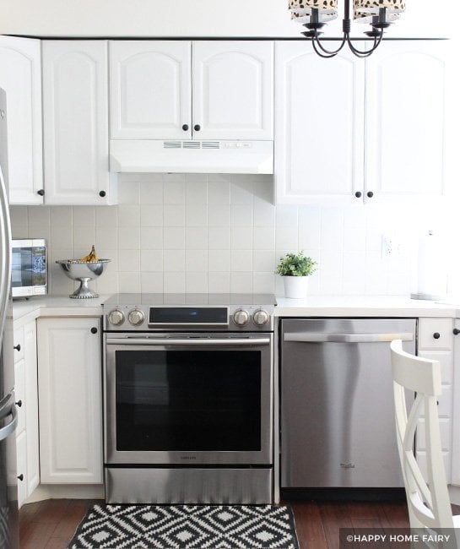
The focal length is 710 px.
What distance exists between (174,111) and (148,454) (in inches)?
67.4

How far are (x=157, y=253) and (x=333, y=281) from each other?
1.00 m

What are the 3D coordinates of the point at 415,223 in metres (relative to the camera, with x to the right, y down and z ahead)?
(1.04, -0.29, 3.97)

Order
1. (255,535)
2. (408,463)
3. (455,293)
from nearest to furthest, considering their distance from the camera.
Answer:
(408,463) < (255,535) < (455,293)

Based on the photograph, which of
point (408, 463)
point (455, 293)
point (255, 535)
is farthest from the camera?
point (455, 293)

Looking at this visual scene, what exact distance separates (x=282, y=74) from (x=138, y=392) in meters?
1.74

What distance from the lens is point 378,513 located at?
339 cm

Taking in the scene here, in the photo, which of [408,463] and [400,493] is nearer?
[408,463]

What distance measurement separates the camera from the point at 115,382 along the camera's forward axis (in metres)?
3.45

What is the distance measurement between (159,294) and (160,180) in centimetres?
64

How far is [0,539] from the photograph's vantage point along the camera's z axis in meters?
2.25

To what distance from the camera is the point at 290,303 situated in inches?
141

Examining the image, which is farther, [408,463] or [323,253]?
[323,253]

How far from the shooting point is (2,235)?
2.19 meters

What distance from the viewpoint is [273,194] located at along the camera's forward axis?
3.92 metres

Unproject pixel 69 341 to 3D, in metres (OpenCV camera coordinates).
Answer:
(-0.78, 0.33, 3.47)

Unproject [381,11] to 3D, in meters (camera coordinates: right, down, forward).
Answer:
(0.44, -0.77, 2.08)

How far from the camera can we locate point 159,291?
4.01 metres

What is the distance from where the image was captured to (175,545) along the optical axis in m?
3.08

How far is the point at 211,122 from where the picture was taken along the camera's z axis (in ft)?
11.8

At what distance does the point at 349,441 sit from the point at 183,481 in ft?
2.74

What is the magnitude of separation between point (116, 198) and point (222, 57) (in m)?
0.95

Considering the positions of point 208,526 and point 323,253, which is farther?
point 323,253
